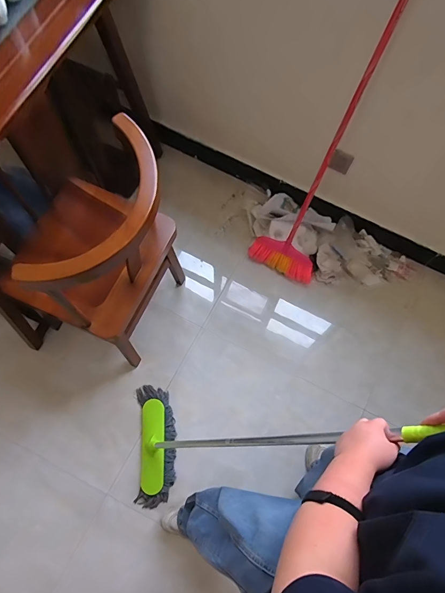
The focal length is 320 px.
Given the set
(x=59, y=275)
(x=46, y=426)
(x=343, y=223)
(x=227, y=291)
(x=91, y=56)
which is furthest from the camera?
(x=227, y=291)

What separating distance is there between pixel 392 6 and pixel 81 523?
6.038 ft

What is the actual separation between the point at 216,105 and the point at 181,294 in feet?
2.507

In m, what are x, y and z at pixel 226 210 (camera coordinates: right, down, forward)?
(0.017, -0.345, 1.647)

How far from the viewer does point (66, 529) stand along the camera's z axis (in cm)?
103.7

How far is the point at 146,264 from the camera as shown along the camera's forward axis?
3.724 feet

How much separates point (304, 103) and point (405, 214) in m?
0.578

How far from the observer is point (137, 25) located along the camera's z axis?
1.434 meters

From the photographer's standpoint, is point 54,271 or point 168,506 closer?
point 54,271

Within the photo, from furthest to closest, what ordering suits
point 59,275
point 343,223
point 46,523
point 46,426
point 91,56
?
1. point 343,223
2. point 91,56
3. point 46,426
4. point 46,523
5. point 59,275

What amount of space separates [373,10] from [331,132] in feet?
1.161

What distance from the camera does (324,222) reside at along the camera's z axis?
1.574 meters

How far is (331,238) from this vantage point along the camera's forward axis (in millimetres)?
1533

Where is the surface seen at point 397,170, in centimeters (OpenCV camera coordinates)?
(64.1, -41.3, 133.7)

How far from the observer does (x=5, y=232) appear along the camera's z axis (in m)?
1.193

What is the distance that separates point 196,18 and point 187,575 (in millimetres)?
1940

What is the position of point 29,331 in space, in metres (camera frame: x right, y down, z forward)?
(-0.751, 0.166, 1.254)

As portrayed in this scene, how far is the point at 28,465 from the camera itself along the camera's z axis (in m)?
1.129

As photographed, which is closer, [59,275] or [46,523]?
[59,275]

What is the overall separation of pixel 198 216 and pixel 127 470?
1.166 meters

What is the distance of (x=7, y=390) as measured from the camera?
1.329 meters

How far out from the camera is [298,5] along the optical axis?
3.798 ft
